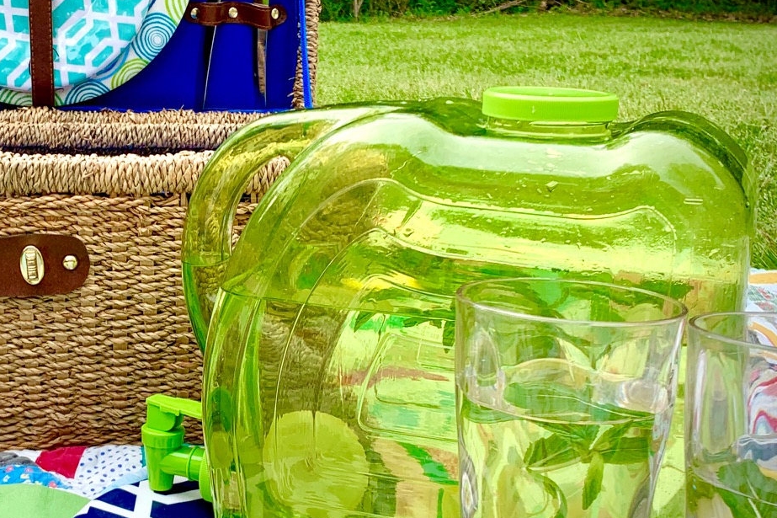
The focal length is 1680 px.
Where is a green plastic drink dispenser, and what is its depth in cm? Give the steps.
Position in the image: (387, 307)
Endpoints: (154, 485), (682, 114)
Size in the image = √((682 - 154)² + (485 - 114)²) = 645 px
Actual size ≈ 31.4 cm
Distance = focal length × actual size / size in the image = 1680 × 31.4 / 645 = 81.8 cm
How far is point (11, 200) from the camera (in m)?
1.02
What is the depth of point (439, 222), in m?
0.80
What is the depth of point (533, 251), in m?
0.78
